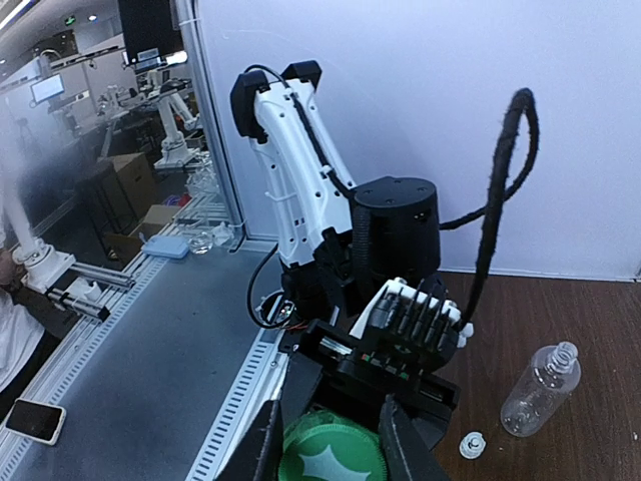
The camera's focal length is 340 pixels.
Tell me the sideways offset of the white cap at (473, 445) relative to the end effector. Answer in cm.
Looks like 19.1 cm to the right.
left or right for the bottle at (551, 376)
Right.
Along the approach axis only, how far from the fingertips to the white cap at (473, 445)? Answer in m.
Looks like 0.159 m.
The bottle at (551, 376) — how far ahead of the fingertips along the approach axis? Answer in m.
0.152 m forward.
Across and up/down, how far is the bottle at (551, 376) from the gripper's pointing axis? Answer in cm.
Shift 25.0 cm to the right and 17.4 cm down.
